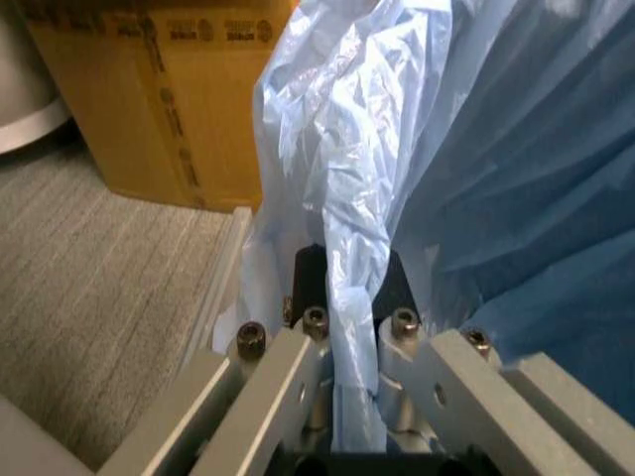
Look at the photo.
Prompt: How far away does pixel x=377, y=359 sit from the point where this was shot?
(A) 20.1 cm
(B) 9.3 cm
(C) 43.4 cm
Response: (B) 9.3 cm

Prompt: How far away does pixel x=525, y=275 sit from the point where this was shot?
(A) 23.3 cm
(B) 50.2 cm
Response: (A) 23.3 cm

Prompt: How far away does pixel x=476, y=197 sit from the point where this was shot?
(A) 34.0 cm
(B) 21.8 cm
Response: (B) 21.8 cm

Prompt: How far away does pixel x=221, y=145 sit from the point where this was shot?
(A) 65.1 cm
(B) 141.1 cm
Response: (A) 65.1 cm

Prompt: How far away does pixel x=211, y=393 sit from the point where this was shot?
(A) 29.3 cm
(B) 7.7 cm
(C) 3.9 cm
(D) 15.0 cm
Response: (B) 7.7 cm

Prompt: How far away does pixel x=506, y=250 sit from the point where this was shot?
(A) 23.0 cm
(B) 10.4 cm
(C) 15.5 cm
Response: (A) 23.0 cm

